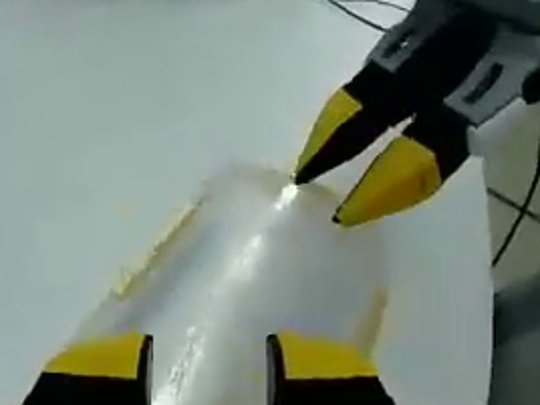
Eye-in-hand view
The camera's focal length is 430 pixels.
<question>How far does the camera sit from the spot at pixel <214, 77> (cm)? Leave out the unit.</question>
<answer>42.6</answer>
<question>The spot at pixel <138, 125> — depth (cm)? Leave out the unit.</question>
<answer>33.8</answer>
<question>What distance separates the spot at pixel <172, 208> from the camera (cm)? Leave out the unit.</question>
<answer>29.3</answer>
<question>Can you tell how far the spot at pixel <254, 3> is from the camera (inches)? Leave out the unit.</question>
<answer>24.2</answer>
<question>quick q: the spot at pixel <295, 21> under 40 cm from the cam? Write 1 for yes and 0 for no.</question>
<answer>0</answer>
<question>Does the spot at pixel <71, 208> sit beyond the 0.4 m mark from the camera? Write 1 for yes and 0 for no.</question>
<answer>0</answer>
